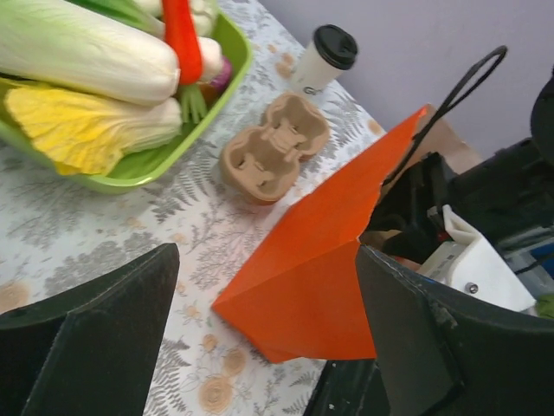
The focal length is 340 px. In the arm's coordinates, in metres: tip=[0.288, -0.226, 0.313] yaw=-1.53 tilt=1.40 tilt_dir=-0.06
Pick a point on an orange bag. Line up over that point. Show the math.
Orange bag: at (293, 298)
Where the gripper would land: (138, 335)
Error right in the picture ~ 0.098 m
Error up in the picture ~ 0.018 m
Picture right, in the arm's axes = (cos(yaw), sin(yaw)) = (cos(-1.53), sin(-1.53)) = (0.041, -0.999)
Picture up, in the arm's axes = (-sin(yaw), cos(yaw)) = (0.999, 0.041)
Move = error right * picture right + error up * picture up = 0.098 * (0.041, -0.999) + 0.018 * (0.999, 0.041) = (0.022, -0.097) m
Target = tip + move = (0.288, -0.226) + (0.022, -0.097) = (0.310, -0.323) m
Length of the move = sqrt(0.022**2 + (-0.097)**2) = 0.099 m
Lined up before the move (within 0.02 m)? 0.099 >= 0.02, so no
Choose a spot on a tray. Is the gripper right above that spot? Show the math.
Tray: at (139, 165)
Where the gripper would land: (138, 335)
Error right in the picture ~ -0.038 m
Error up in the picture ~ 0.208 m
Picture right, in the arm's axes = (cos(yaw), sin(yaw)) = (cos(-1.53), sin(-1.53)) = (0.041, -0.999)
Picture up, in the arm's axes = (-sin(yaw), cos(yaw)) = (0.999, 0.041)
Move = error right * picture right + error up * picture up = -0.038 * (0.041, -0.999) + 0.208 * (0.999, 0.041) = (0.206, 0.046) m
Target = tip + move = (0.288, -0.226) + (0.206, 0.046) = (0.494, -0.180) m
Length of the move = sqrt(0.206**2 + 0.046**2) = 0.211 m
Lined up (within 0.02 m)? 0.211 >= 0.02, so no
